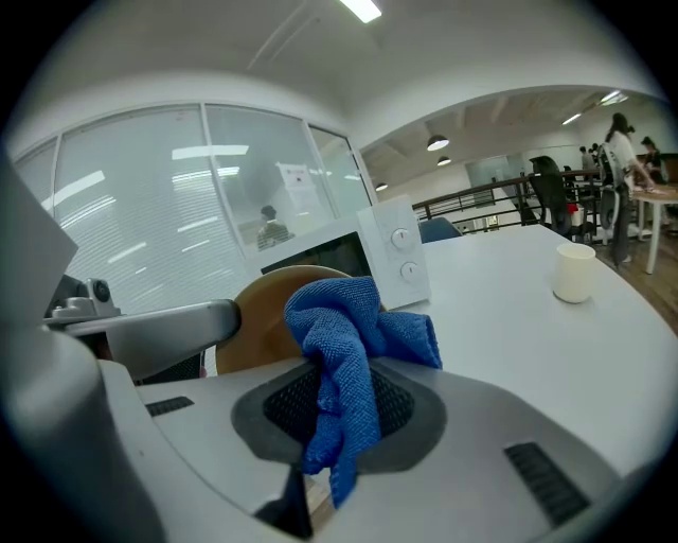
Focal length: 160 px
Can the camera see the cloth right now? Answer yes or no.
Yes

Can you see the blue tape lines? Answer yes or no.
No

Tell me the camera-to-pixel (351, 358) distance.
About 6.2 centimeters

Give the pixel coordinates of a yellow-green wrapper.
I don't see any yellow-green wrapper in this image.

